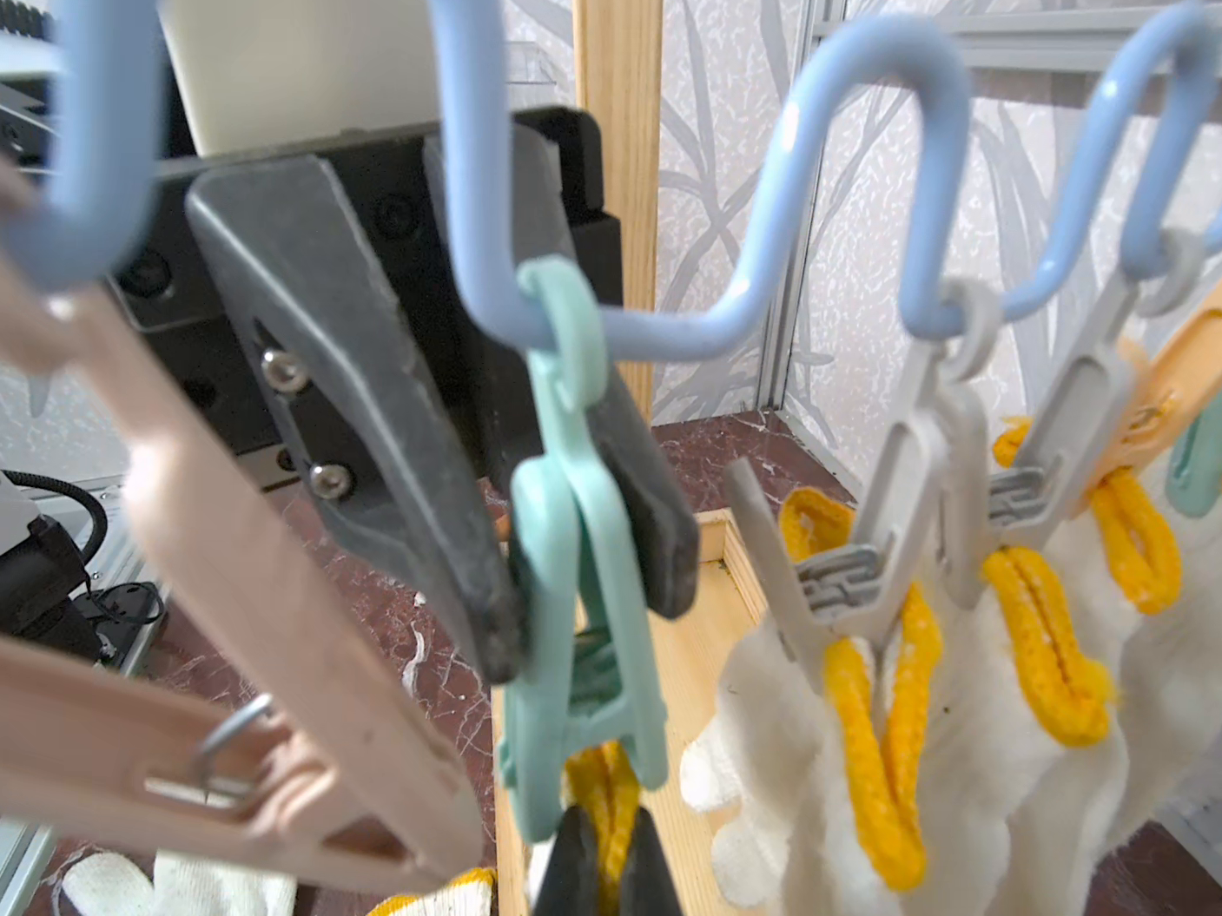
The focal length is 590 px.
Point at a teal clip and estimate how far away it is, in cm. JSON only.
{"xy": [599, 682], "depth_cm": 7.7}
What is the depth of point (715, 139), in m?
0.67
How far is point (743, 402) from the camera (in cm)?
84.8
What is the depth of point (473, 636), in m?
0.06
